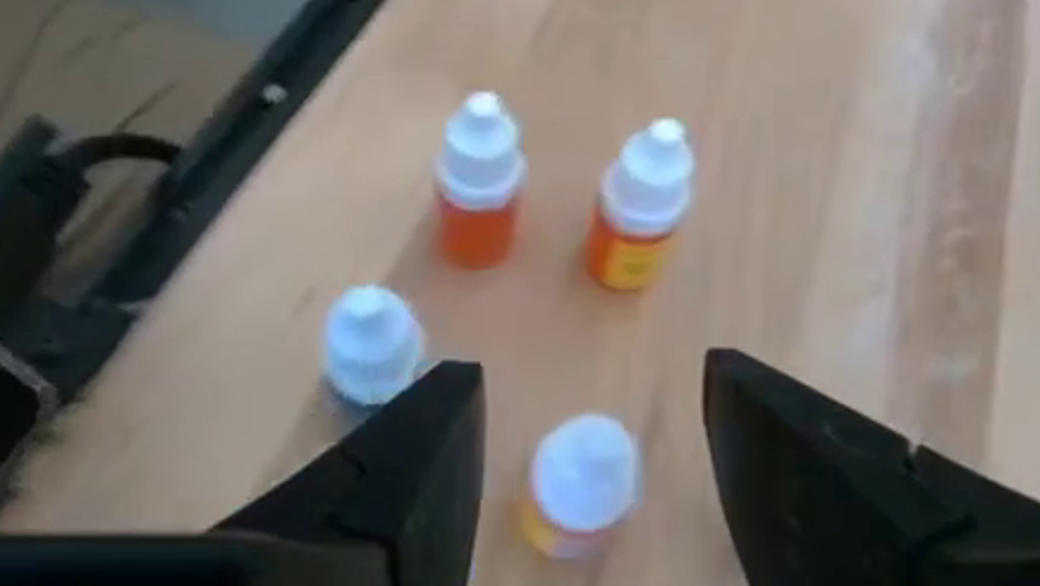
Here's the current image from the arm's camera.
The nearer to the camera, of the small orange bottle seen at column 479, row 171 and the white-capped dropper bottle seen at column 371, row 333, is the white-capped dropper bottle.
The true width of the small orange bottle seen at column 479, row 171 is 1.8cm.
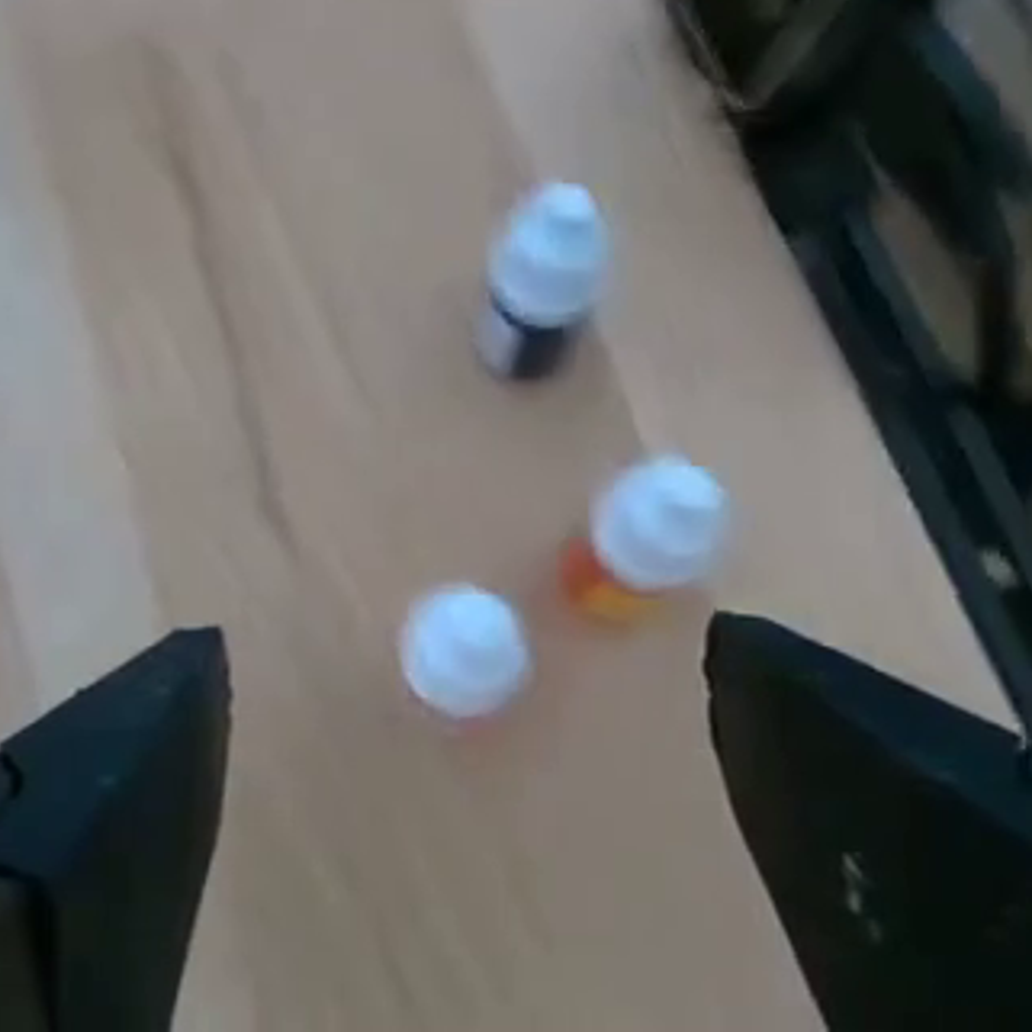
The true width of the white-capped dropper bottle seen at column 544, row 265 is 1.7cm.
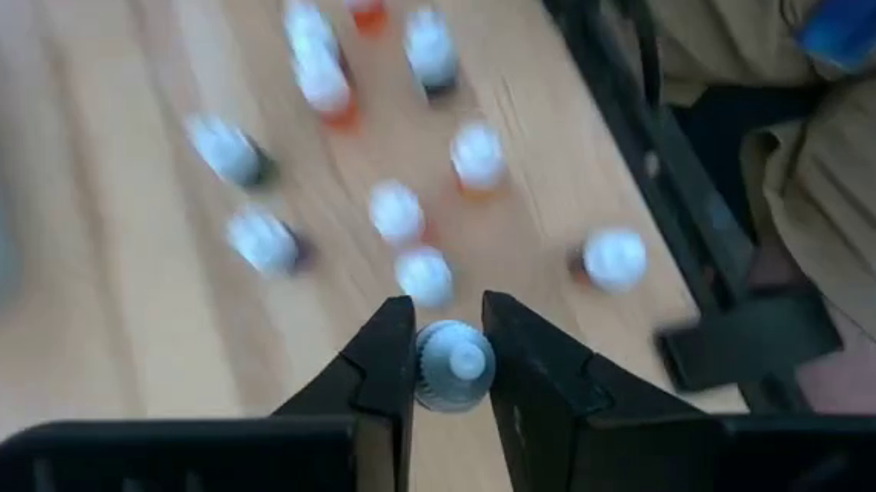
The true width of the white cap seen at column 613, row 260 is 1.9cm.
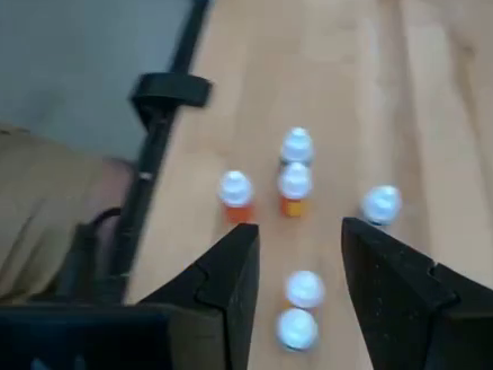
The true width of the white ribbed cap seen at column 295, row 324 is 1.9cm.
